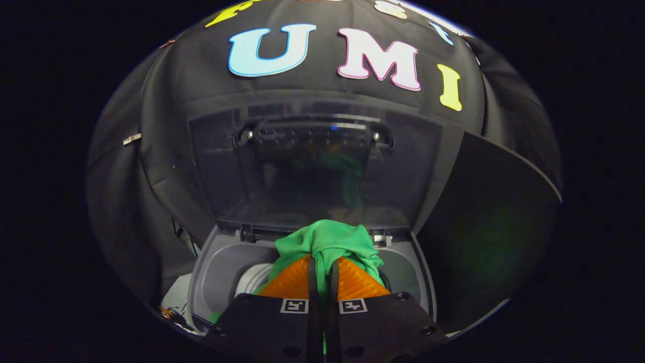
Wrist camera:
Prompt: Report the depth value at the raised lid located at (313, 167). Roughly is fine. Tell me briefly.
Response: That's 195 mm.

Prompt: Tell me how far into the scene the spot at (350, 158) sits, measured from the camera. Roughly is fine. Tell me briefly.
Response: That's 191 mm.

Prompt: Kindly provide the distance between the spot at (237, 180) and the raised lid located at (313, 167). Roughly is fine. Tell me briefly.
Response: roughly 107 mm

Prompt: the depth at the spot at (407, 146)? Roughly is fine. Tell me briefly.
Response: Its depth is about 186 mm.

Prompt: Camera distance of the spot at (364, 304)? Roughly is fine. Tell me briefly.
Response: 60 mm from the camera.

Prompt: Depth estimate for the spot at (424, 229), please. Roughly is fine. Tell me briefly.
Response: Estimated at 282 mm.

